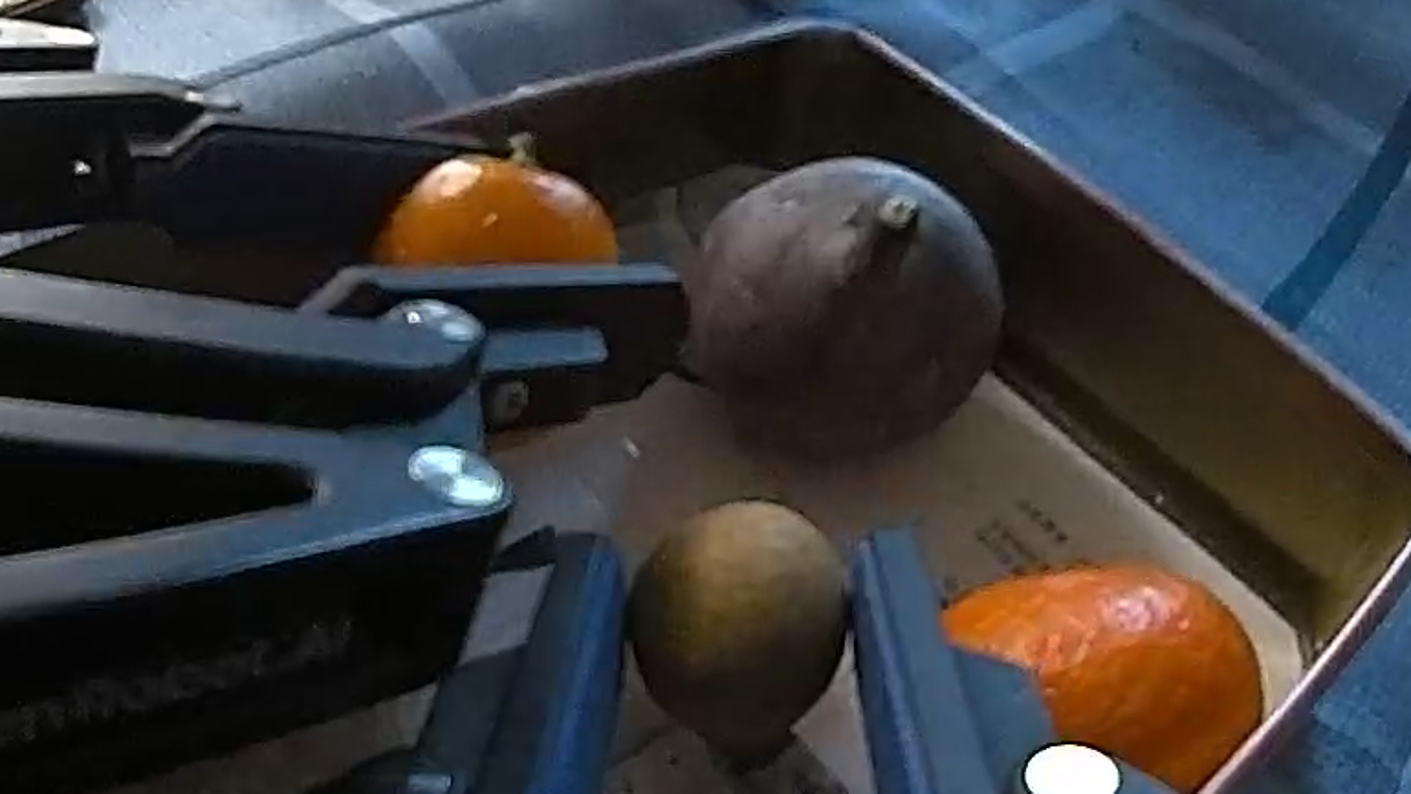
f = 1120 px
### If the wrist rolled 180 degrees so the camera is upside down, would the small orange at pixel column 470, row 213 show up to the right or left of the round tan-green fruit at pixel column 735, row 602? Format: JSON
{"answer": "right"}

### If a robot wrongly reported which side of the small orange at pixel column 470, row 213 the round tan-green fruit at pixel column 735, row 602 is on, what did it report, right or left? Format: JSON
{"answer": "left"}

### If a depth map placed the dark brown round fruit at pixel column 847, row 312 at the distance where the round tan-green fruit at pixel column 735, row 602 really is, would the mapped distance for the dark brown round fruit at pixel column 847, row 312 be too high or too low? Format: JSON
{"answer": "too low"}

